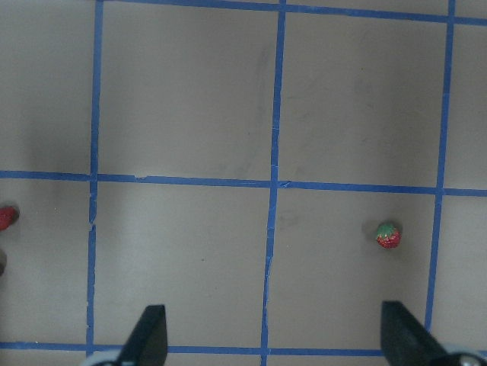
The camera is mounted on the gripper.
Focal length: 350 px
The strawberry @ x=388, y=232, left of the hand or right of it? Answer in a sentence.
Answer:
In the photo, the strawberry @ x=388, y=232 is found to the right of the gripper.
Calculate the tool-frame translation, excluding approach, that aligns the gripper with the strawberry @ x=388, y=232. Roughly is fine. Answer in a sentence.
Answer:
Aligning the claw with the strawberry @ x=388, y=232 in the gripper's frame takes 18 cm right and 4 cm down.
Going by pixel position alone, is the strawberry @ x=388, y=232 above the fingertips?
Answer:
Yes.
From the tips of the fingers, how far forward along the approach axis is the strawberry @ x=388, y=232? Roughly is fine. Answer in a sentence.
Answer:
The axial distance from the jaws to the strawberry @ x=388, y=232 is 31 cm.
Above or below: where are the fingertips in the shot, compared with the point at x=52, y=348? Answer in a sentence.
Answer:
The fingertips appear above the point at x=52, y=348 in the shot.
